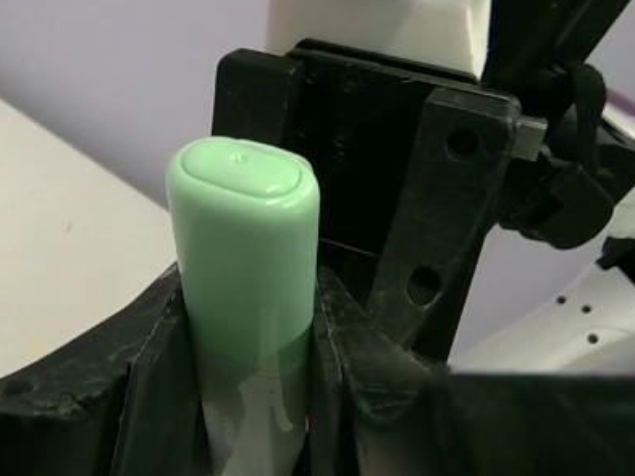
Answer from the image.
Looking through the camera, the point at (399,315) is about 15.2 cm away.
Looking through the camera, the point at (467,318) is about 79.1 cm away.
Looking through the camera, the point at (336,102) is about 16.3 cm away.
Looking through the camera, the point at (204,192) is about 9.6 cm away.
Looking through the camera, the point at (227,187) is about 9.6 cm away.
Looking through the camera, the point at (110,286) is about 66.0 cm away.
